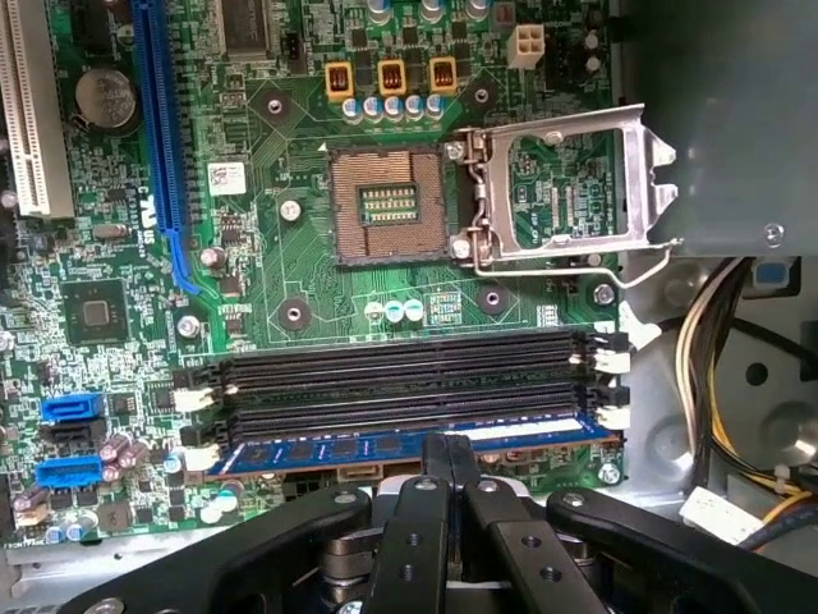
Prompt: Splitting the image down the middle and listing items per half, on which half's list, left or right, does the white latches not appear?
Response: left

Prompt: If this image had been mistakenly mirrored left-to-right, on which side of the open CPU socket would the white latches appear, left or right?
Response: left

